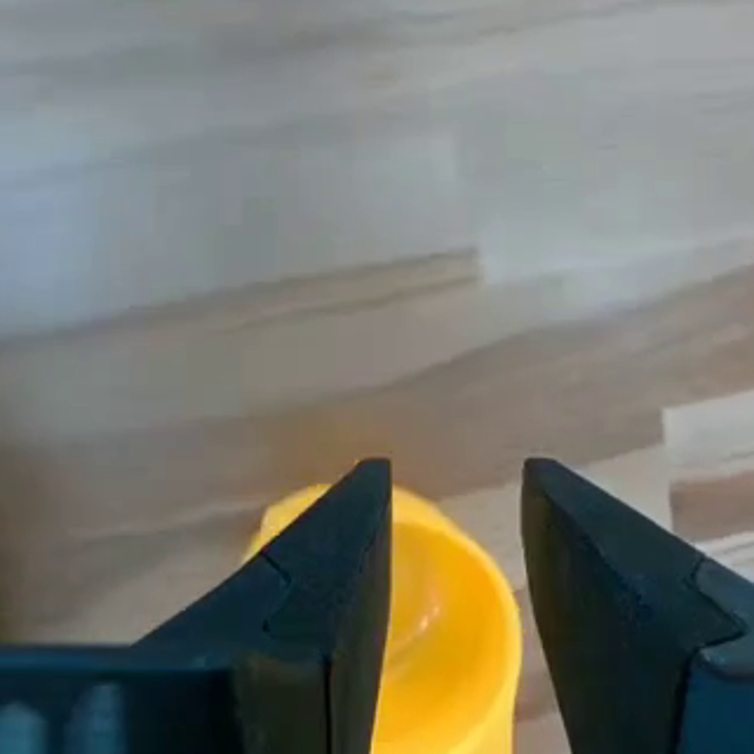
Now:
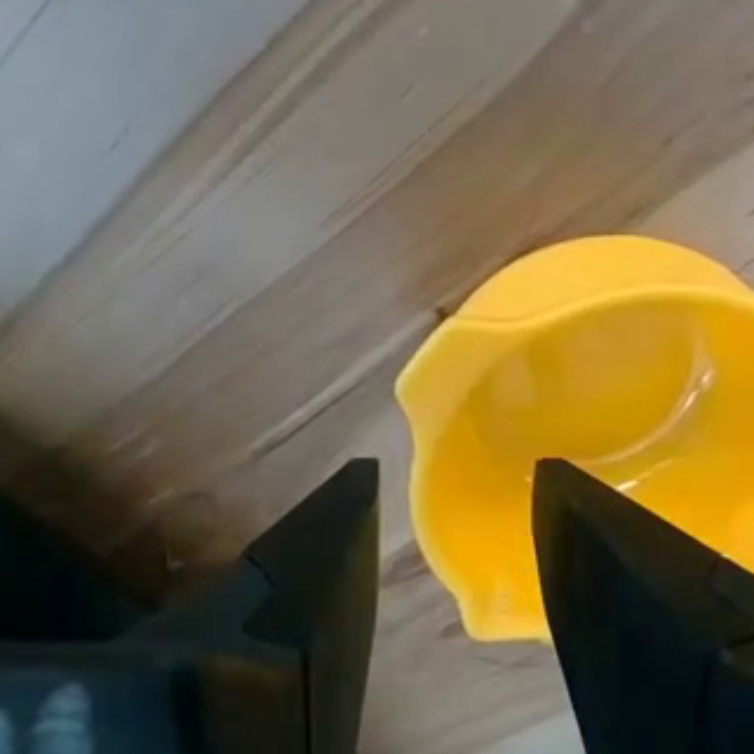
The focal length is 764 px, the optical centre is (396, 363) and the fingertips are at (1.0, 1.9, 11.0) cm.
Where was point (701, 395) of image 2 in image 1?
[431, 622]
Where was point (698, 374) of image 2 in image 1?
[431, 604]
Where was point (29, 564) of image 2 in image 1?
out of view
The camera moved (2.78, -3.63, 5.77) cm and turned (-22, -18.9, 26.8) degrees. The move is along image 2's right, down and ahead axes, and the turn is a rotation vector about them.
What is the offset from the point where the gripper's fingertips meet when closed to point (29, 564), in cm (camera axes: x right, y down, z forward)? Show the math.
Match in image 1: out of view, so can't triangulate
Estimated depth ≈ 15.6 cm
Right of the camera = (x − centre x) × depth ÷ focal length = (29 − 396) × 15.6 ÷ 764 = -7.5 cm
Down from the camera = (y − centre y) × depth ÷ focal length = (564 − 363) × 15.6 ÷ 764 = 4.1 cm
Offset = (right, down, depth) − fingertips = (-7.5, 4.1, 15.6) − (1.0, 1.9, 11.0) = (-8.5, 2.2, 4.6) cm
If I closed now, would that point be between the fingertips? no
